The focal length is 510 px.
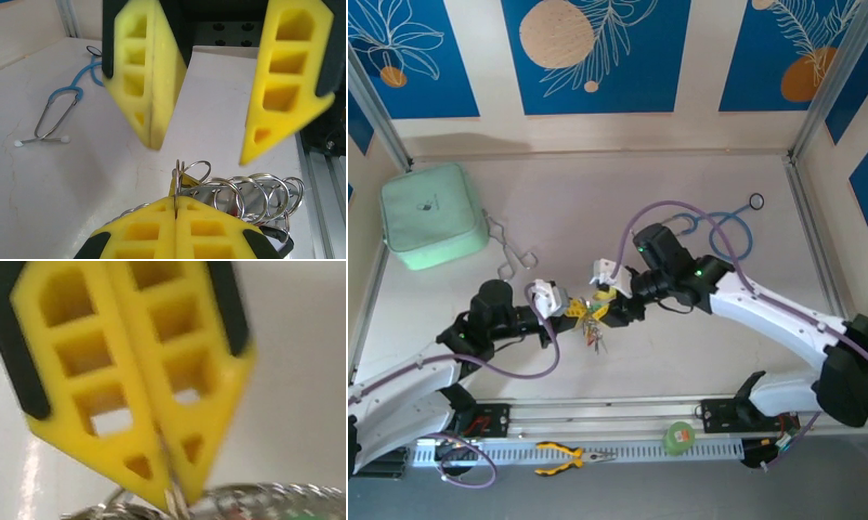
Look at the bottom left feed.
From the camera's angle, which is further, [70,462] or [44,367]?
[70,462]

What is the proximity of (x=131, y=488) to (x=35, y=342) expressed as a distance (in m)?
0.036

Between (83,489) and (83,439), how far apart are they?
19.1cm

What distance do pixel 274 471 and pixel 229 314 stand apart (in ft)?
0.632

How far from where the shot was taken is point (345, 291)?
13.21 inches

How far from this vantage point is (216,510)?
120 mm

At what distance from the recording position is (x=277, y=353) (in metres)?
0.318

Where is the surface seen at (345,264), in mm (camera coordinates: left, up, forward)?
(-116, 86, 346)

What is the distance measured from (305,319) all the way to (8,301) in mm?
257

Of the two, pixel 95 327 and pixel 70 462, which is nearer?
pixel 95 327

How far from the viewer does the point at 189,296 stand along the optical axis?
105 millimetres

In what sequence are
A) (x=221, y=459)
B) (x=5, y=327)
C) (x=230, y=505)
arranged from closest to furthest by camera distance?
1. (x=5, y=327)
2. (x=230, y=505)
3. (x=221, y=459)

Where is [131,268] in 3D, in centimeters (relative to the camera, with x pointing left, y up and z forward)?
(0.9, 2.6, 10.6)

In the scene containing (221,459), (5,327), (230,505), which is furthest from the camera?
(221,459)

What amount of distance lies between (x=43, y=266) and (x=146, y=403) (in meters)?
0.035

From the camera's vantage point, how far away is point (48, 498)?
0.286 m

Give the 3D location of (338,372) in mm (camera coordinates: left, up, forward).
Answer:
(-100, 11, 309)

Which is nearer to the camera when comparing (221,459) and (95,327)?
(95,327)

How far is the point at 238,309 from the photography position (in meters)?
0.107

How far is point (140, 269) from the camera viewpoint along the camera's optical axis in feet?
0.356

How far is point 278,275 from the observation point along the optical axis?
0.345 metres

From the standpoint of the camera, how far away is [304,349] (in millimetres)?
318
